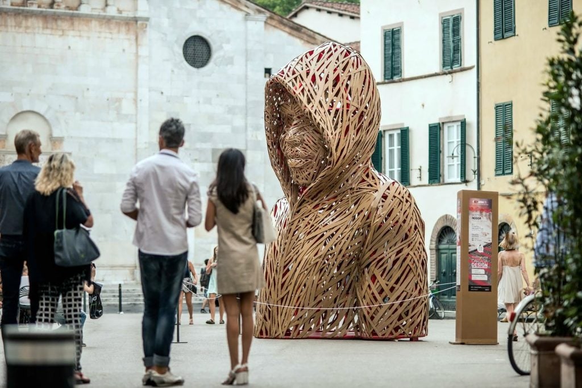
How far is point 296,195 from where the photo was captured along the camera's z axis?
1926 cm

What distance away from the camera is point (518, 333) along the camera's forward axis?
13578mm

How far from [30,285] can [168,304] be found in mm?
1096

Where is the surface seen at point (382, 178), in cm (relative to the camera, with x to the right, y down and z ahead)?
(104, -18, 1914)

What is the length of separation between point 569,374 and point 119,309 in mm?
30736

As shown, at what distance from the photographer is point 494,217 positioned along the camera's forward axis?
19.8m

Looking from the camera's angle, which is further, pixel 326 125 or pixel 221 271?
pixel 326 125

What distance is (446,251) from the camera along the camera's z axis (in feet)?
149

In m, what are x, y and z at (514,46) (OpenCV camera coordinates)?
(5.71, -3.77, 42.97)

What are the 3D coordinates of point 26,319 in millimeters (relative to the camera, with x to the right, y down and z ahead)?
(-3144, 1493, 20013)

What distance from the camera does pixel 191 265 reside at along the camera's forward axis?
2899 cm

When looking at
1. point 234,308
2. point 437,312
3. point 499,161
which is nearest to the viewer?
point 234,308

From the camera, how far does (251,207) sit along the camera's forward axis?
12097 mm

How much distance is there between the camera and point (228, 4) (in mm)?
50067

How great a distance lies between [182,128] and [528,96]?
101 feet

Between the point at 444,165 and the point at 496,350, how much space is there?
93.3ft

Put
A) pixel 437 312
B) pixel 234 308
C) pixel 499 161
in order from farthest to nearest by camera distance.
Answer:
pixel 499 161 > pixel 437 312 > pixel 234 308

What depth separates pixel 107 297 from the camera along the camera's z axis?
4529 centimetres

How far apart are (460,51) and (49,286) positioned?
34444 millimetres

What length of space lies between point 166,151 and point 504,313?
77.0ft

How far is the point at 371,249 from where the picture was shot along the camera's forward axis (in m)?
18.6

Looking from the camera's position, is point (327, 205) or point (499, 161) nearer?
point (327, 205)

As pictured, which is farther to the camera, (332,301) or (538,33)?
(538,33)
